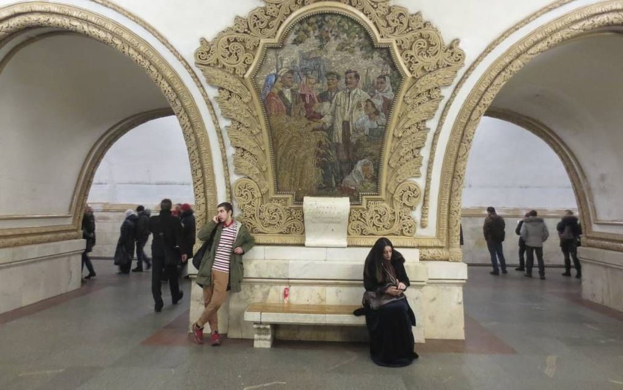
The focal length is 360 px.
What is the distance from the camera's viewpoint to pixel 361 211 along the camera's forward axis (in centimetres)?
377

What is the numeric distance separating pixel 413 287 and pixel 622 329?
260 centimetres

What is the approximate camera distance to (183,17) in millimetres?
3676

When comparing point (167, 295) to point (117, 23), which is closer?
point (117, 23)

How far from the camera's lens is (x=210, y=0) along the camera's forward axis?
11.9ft

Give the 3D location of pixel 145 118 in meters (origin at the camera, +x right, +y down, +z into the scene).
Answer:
(-2.91, -1.34, 6.36)

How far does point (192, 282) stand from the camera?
375 cm

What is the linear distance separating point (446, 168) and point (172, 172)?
23.1ft

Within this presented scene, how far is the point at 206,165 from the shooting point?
12.6 ft

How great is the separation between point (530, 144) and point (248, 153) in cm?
774

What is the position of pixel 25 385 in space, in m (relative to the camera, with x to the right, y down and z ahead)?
(-2.01, 1.34, 2.55)

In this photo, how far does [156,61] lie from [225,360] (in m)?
2.97

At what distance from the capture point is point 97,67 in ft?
15.5

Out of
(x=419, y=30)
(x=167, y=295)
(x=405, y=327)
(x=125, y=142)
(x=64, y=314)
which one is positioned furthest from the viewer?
(x=125, y=142)

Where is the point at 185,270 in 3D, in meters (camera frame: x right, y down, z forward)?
(-2.47, 1.48, 7.11)

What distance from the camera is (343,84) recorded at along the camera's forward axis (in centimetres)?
367

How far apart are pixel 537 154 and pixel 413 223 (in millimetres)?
6722

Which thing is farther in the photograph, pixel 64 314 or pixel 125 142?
pixel 125 142

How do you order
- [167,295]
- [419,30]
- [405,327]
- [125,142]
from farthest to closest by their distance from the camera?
[125,142] → [167,295] → [419,30] → [405,327]

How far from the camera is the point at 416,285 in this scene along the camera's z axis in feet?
11.6

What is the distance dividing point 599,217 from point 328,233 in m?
4.34

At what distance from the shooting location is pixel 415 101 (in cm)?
371

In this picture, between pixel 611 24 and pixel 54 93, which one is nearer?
pixel 611 24
